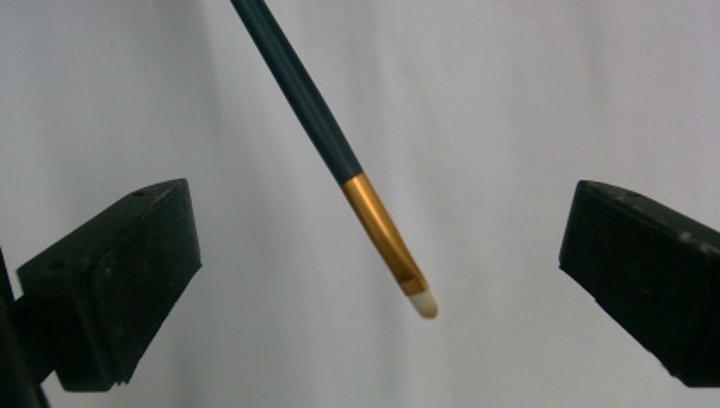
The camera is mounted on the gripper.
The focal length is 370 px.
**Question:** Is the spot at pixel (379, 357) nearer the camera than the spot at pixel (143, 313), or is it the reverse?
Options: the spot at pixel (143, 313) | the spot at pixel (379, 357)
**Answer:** the spot at pixel (143, 313)

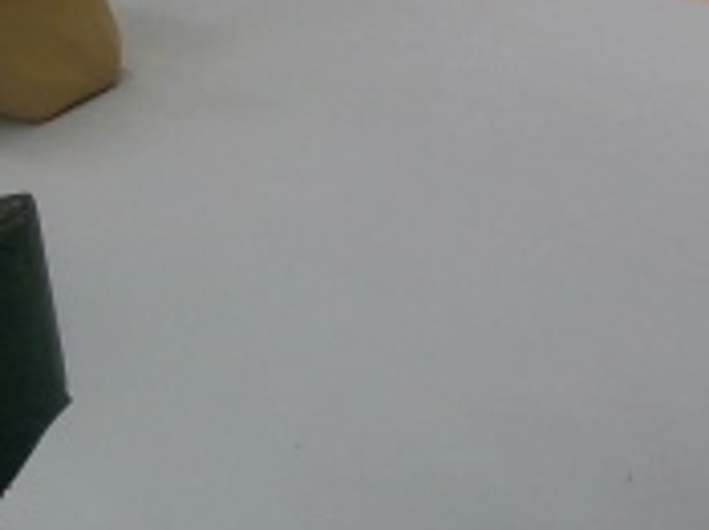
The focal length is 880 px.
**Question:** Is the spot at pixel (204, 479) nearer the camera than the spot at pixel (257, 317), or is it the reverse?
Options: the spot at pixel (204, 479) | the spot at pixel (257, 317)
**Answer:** the spot at pixel (204, 479)

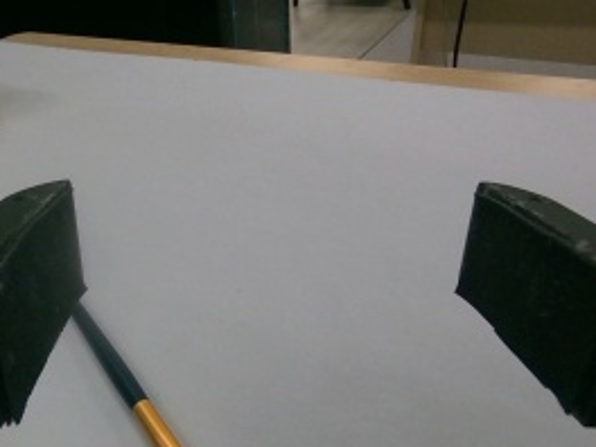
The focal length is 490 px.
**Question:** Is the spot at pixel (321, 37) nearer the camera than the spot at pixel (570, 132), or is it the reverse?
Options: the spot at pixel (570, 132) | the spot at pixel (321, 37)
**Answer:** the spot at pixel (570, 132)

